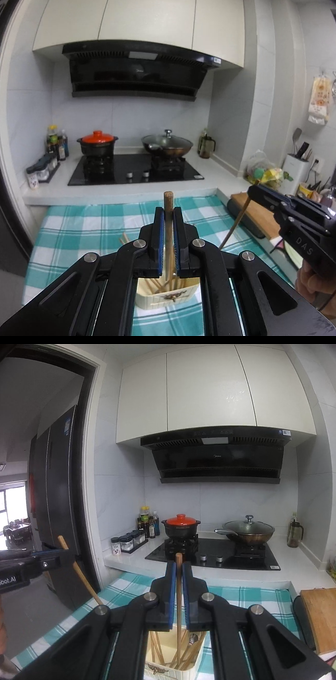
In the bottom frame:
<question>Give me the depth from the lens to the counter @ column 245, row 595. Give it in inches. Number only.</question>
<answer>21.3</answer>
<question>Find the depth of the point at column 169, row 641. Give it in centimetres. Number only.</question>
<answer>33.0</answer>
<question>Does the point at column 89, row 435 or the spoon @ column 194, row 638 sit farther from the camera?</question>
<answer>point at column 89, row 435</answer>
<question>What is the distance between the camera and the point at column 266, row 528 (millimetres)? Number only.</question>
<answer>753</answer>
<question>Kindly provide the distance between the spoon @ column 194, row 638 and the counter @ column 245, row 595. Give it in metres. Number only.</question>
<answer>0.379</answer>
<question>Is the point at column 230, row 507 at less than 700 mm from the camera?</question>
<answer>no</answer>
